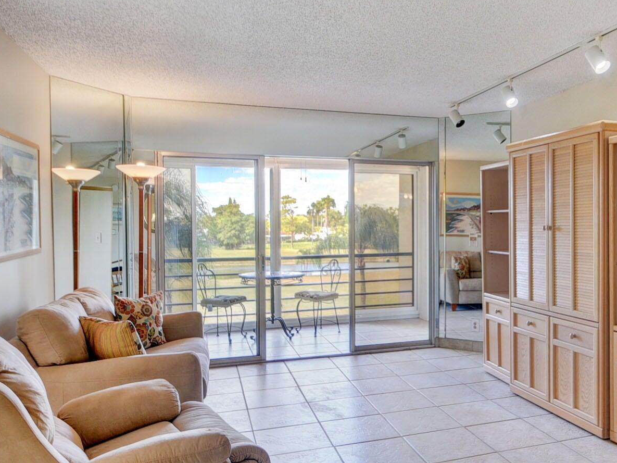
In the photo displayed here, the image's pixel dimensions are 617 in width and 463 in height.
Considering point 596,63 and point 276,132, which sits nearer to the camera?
point 596,63

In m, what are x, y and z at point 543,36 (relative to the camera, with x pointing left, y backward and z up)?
(-1.52, -3.35, 1.26)

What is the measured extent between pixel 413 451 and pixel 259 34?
280 cm

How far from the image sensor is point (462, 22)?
10.6 feet

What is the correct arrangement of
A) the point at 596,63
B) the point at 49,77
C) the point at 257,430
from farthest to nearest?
the point at 49,77
the point at 257,430
the point at 596,63

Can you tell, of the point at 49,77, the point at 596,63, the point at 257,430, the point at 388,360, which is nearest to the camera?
the point at 596,63

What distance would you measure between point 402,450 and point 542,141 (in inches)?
94.4

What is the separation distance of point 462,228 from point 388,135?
1.65m

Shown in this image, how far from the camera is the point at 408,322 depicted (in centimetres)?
707

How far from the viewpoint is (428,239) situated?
653cm

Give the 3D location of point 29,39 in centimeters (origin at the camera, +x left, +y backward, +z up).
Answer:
(175, -402, 126)

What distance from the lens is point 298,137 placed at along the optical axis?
20.8 feet

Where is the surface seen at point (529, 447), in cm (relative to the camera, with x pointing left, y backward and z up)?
(-140, -340, -136)

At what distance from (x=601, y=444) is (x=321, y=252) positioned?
185 inches

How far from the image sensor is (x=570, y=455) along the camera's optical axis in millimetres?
3230

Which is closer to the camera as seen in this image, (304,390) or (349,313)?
(304,390)

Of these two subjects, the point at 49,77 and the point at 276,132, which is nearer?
the point at 49,77

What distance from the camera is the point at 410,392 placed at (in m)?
4.66

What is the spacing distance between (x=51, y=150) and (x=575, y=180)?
399cm

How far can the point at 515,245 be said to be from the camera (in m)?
4.43

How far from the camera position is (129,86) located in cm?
530

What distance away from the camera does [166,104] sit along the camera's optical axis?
5.86 m

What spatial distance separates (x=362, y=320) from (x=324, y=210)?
1626 mm
